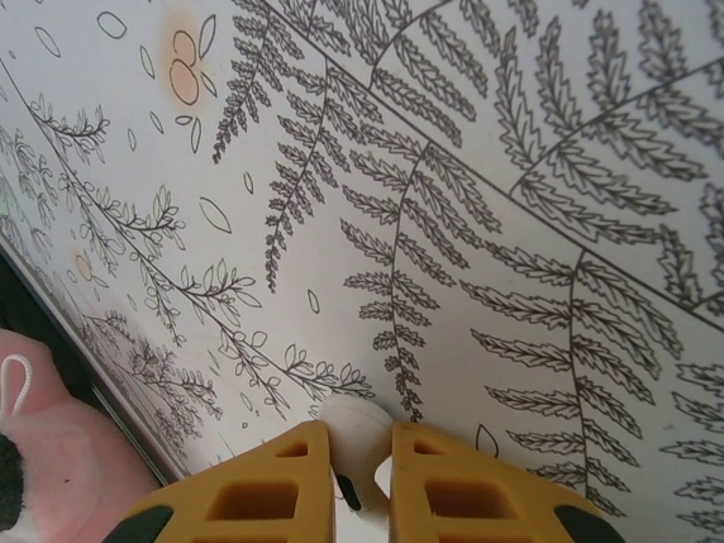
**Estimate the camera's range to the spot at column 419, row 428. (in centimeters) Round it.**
I'd estimate 9 centimeters.

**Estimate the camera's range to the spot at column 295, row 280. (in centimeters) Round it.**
I'd estimate 10 centimeters.

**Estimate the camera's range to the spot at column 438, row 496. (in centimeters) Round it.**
I'd estimate 7 centimeters.

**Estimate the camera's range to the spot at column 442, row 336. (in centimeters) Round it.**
I'd estimate 8 centimeters.

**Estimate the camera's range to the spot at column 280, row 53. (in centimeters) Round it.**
I'd estimate 8 centimeters.

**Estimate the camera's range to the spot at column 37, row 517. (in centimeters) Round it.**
I'd estimate 13 centimeters.

